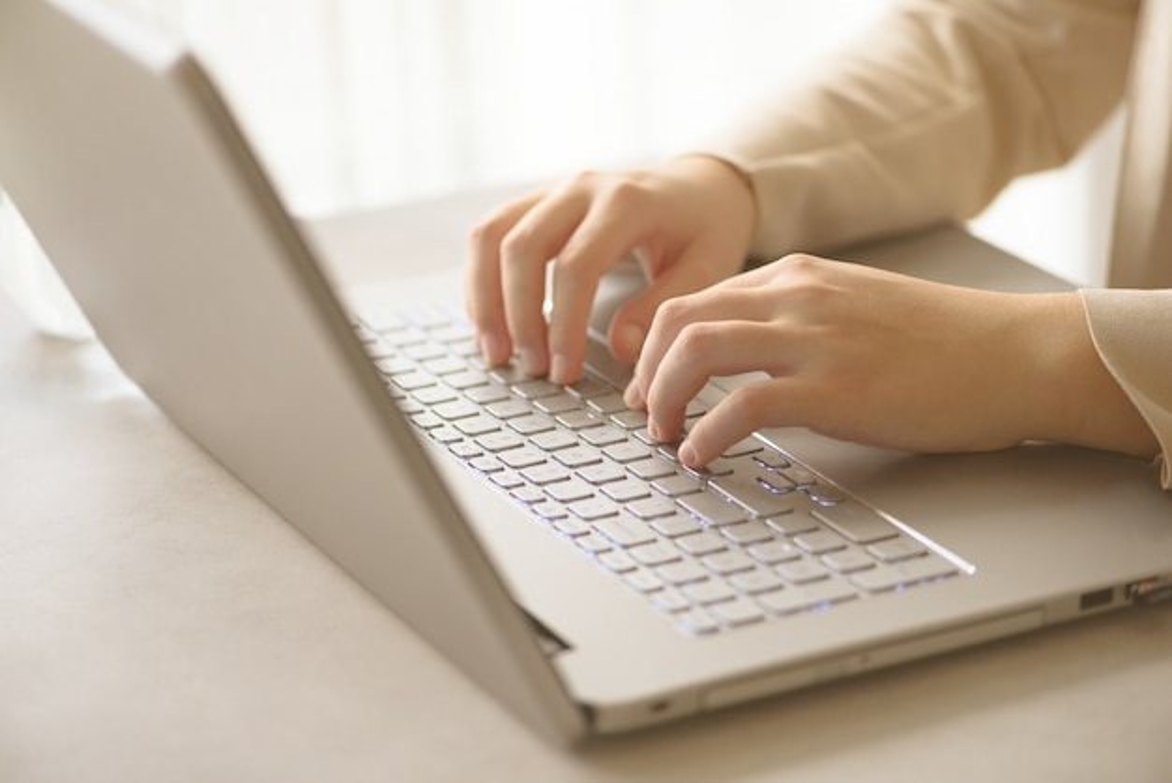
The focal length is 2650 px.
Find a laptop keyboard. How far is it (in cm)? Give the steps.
Pixel: (644, 487)
Edge pixels: (358, 330), (959, 572)
Size in pixels = √((959 − 358)² + (572 − 330)²) = 648 px
Physical size ≈ 27.0 cm
Depth = focal length × physical size ÷ size in pixels = 2650 × 27.0 ÷ 648 = 110.4 cm
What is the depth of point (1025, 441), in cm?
115.3
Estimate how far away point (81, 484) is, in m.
1.181
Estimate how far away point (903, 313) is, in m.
1.165
